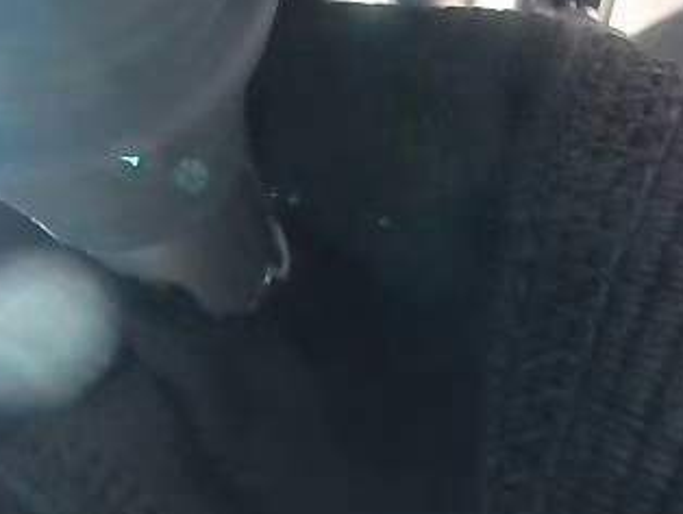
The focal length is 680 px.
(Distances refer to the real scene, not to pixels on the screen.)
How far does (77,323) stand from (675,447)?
0.224 ft

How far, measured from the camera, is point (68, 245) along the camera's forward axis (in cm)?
8.2

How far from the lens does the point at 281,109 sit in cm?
8.4

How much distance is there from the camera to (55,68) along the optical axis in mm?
60

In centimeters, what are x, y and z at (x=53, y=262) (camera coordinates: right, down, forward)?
(-3.6, 0.1, 8.6)

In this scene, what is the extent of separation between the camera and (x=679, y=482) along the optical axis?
0.253ft

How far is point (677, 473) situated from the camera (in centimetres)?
7.7

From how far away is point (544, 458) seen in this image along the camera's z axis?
0.079 metres

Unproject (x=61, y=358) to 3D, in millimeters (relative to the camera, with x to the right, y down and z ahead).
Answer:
(-32, 12, 79)

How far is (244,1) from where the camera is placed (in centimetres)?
7.1

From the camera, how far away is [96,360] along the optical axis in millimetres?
79

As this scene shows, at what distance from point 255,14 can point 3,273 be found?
4.9 cm

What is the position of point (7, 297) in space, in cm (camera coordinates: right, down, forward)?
(-4.3, 0.5, 8.8)

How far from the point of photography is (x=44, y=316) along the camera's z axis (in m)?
0.083
